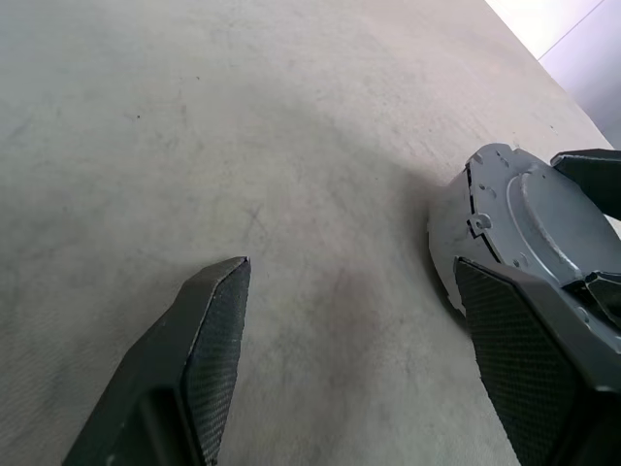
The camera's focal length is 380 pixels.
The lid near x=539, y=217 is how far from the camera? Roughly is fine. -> 13 centimeters
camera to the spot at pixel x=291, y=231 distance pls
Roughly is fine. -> 12 centimeters
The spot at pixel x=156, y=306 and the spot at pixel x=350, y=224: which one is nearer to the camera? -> The spot at pixel x=156, y=306
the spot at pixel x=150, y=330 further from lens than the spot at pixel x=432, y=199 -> No
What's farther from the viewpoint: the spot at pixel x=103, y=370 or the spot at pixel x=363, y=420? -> The spot at pixel x=363, y=420
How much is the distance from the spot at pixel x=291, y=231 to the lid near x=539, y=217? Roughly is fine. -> 9 centimeters
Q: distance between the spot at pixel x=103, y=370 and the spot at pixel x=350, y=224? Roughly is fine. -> 9 centimeters
